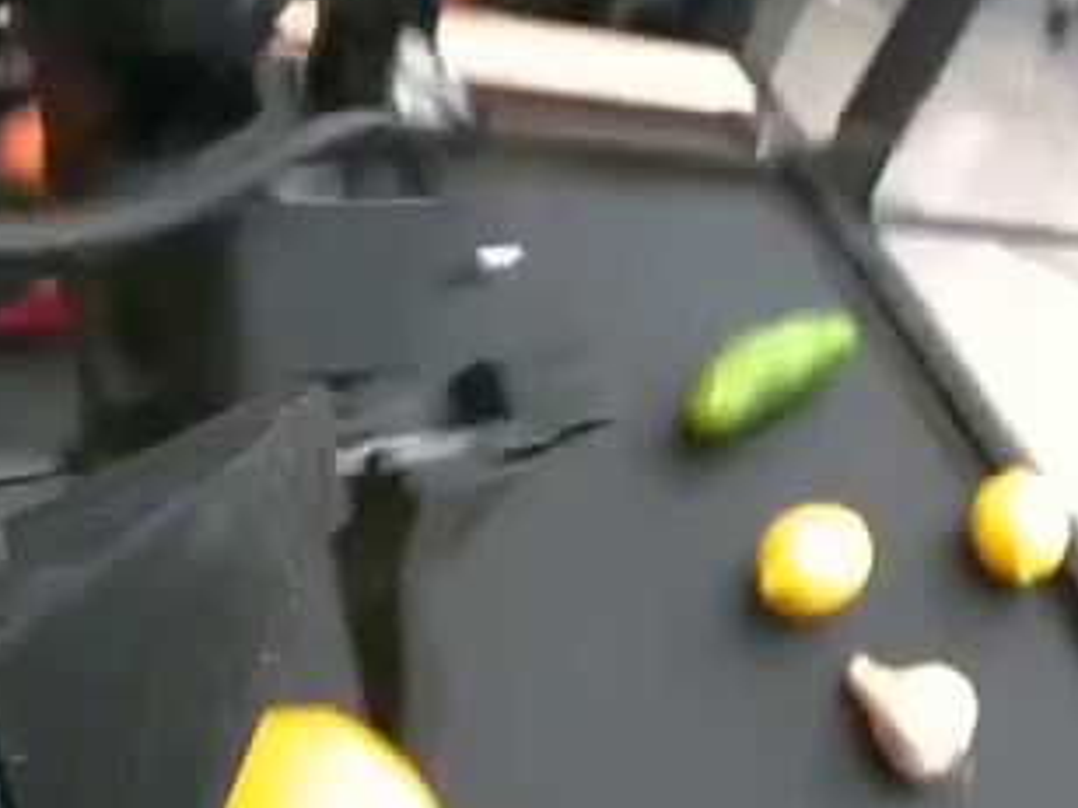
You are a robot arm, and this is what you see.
- When handing tools across in bottom-to-top image order, which of the garlic at (918, 697) or the yellow lemon at (810, 568) passes over last?
Options: the garlic | the yellow lemon
- the yellow lemon
- Starting from the middle of the photo, should the arm slide right or left to avoid the yellow lemon at (810, 568)?
Options: left | right
- left
- With the gripper at the image centre, which of its sides is more likely to bump the garlic at (918, 697), right or left?
Options: left | right
- right
- Would pulling the yellow lemon at (810, 568) to the right bring it closer to the centre of the photo?
Options: yes | no
- no
